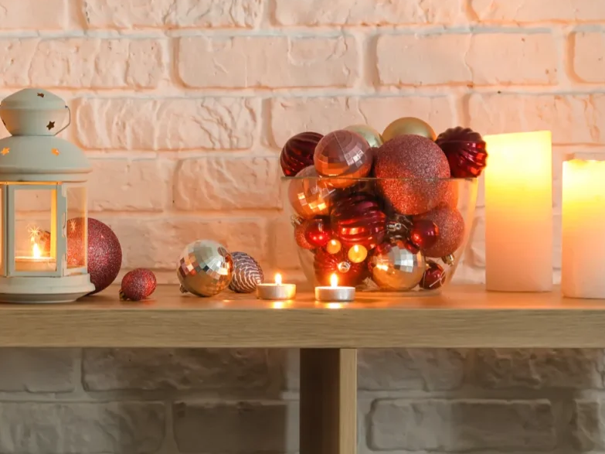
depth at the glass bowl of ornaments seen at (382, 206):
1.45 m.
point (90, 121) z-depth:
1.67 m.
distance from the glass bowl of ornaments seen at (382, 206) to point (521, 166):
0.17 m.
